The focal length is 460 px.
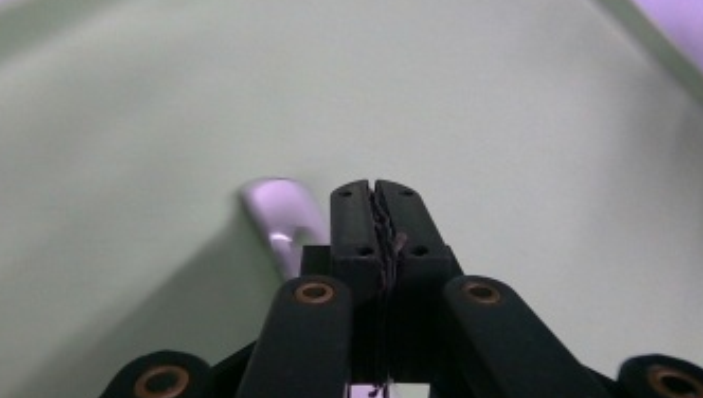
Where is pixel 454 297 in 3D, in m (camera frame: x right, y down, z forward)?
(0.016, 0.015, 0.072)

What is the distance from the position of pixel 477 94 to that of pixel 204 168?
113mm

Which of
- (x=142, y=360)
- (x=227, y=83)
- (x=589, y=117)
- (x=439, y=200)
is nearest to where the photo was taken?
(x=142, y=360)

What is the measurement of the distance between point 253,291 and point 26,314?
0.048 m

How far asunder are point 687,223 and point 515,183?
0.339 feet

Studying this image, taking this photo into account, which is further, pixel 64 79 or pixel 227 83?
pixel 227 83

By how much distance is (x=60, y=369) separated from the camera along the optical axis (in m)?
0.088

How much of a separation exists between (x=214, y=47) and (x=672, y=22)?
0.303m

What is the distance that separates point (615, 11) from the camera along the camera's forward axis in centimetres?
25.6

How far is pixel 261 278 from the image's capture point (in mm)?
115

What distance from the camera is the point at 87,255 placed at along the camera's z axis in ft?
0.322

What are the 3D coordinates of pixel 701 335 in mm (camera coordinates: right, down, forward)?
(140, 55, 189)

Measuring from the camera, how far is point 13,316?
0.288 feet

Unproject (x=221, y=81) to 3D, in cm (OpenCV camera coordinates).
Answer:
(-3.8, -3.4, 13.1)

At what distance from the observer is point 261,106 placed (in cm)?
13.4

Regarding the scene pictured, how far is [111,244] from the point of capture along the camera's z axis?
0.101 m

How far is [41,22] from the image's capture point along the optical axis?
0.352ft

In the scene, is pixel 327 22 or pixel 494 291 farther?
pixel 327 22

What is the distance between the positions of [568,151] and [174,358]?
0.182 meters

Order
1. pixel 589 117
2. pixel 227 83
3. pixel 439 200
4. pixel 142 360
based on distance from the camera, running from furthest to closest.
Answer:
pixel 589 117
pixel 439 200
pixel 227 83
pixel 142 360

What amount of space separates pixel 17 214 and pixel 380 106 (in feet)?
0.353

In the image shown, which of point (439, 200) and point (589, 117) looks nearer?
point (439, 200)

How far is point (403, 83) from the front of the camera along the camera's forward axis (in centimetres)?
16.6
